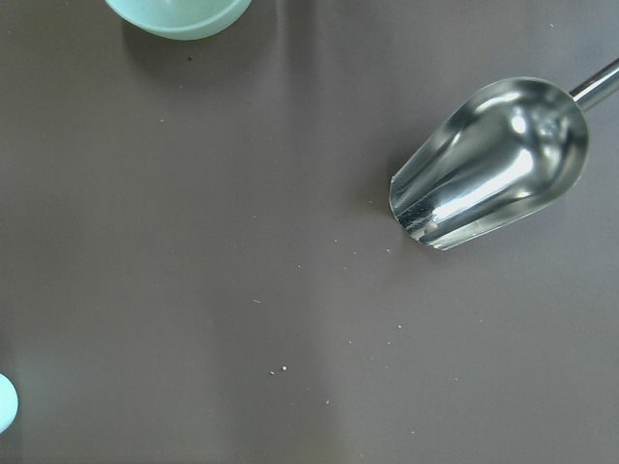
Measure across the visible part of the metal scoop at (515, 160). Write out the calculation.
True size: about 9.8 cm
Edges: (483, 88), (538, 211)
Size in pixels = sqrt((538 - 483)^2 + (211 - 88)^2) = 135 px
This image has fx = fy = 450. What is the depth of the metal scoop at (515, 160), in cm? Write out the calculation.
Depth = focal length * true size / size in pixels = 450 * 9.8 / 135 = 32.7 cm
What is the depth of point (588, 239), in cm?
35.5
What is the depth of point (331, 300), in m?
0.371
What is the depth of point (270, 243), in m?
0.376
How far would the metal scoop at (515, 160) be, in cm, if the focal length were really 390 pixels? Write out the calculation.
Depth = focal length * true size / size in pixels = 390 * 9.8 / 135 = 28.3 cm
